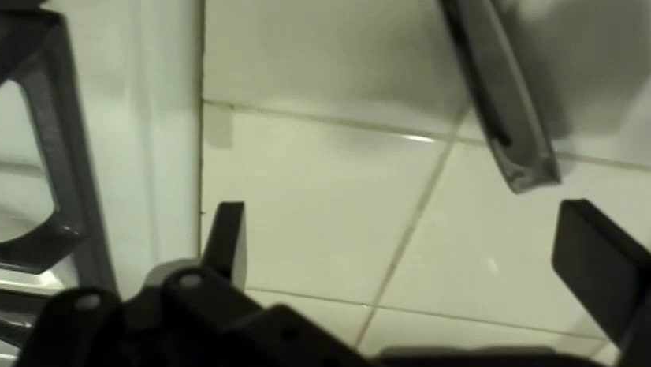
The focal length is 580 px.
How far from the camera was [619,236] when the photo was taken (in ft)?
0.450

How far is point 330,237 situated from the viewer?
0.238 metres

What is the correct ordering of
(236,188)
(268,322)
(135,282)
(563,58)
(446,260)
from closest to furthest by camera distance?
(268,322)
(563,58)
(236,188)
(446,260)
(135,282)

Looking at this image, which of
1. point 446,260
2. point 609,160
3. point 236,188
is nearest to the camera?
point 609,160

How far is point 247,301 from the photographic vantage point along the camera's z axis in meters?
0.108

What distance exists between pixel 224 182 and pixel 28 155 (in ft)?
0.386

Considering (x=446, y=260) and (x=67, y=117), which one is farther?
(x=446, y=260)

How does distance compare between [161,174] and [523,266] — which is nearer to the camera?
[161,174]

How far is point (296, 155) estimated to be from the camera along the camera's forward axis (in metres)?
0.201

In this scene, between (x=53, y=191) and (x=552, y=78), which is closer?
(x=552, y=78)

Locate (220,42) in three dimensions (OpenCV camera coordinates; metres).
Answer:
(-0.031, -0.041, 0.166)

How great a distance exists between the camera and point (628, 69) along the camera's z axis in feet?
0.542

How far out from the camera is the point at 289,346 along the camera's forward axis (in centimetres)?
9.0

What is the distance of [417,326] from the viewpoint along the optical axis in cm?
28.9

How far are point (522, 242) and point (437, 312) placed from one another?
6.4 cm

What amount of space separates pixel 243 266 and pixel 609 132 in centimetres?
12.1

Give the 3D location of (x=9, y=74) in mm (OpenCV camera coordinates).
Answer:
(-96, -33, 168)

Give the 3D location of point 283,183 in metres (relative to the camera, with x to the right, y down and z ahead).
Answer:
(-0.016, 0.000, 0.213)

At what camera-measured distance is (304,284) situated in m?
0.267

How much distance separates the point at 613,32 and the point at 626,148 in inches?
1.89

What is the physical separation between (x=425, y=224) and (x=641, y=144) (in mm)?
78

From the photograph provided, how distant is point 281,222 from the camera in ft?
0.759

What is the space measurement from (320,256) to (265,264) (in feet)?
0.085
